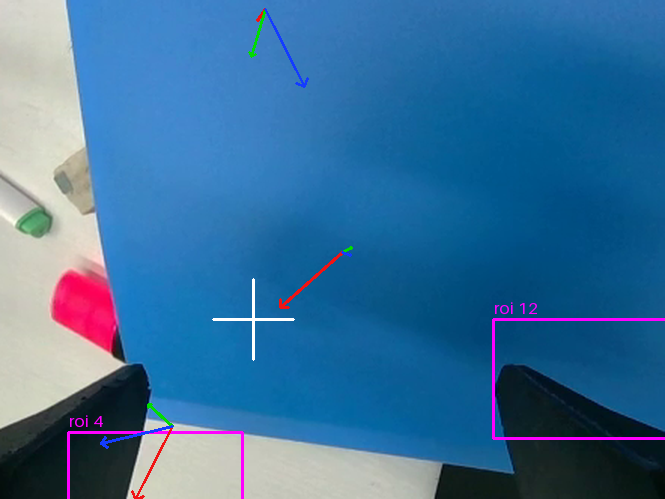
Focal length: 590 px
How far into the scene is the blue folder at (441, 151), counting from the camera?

0.168 m

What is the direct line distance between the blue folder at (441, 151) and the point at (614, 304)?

0.066 m

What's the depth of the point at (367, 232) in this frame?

0.181 m

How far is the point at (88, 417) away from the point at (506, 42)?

0.132 m

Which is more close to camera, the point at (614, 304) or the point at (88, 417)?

the point at (88, 417)

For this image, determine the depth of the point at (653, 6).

0.142 m

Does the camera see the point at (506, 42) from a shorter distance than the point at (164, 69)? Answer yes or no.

yes

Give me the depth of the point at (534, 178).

0.163 m

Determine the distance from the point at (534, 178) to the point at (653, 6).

0.047 m

